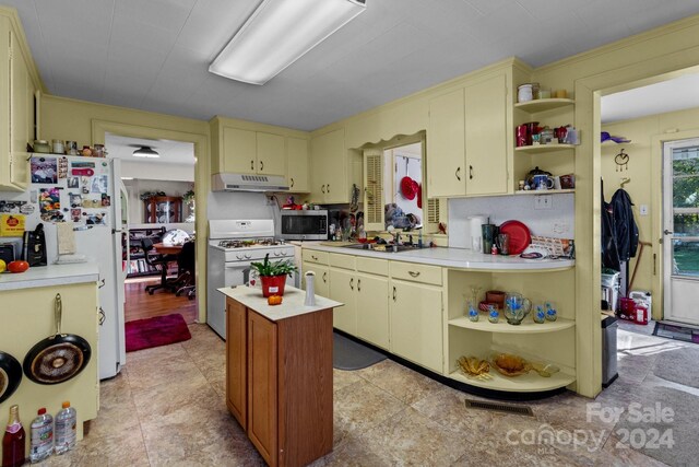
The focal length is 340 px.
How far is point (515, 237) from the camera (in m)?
2.77
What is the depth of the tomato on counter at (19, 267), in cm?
205.3
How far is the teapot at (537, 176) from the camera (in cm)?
258.6
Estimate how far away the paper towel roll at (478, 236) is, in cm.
295.5
